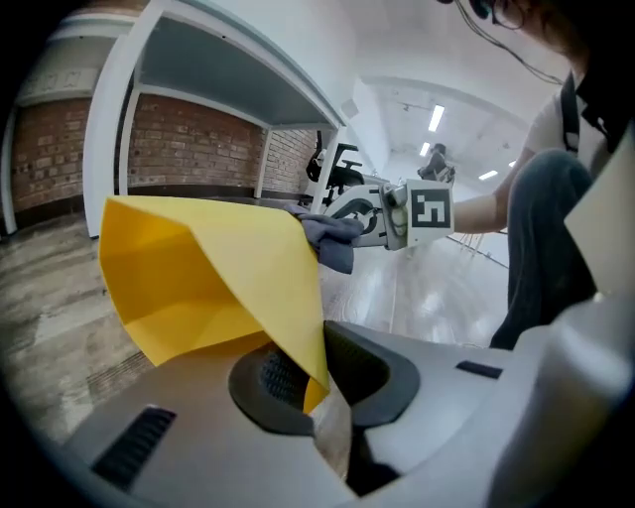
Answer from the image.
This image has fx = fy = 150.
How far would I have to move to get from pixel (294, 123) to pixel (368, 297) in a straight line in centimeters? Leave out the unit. 136.5
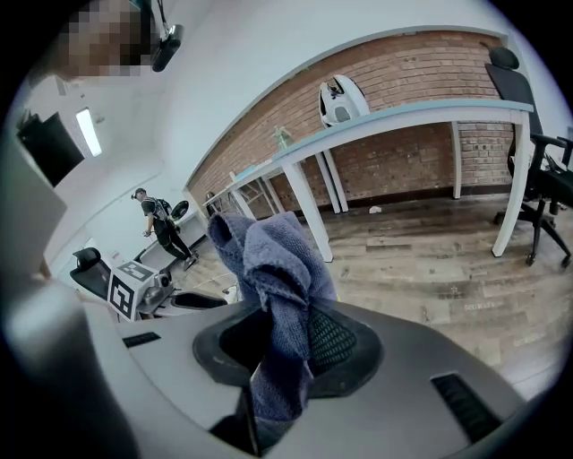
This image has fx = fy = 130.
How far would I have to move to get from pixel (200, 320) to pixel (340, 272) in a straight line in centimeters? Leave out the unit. 85.7
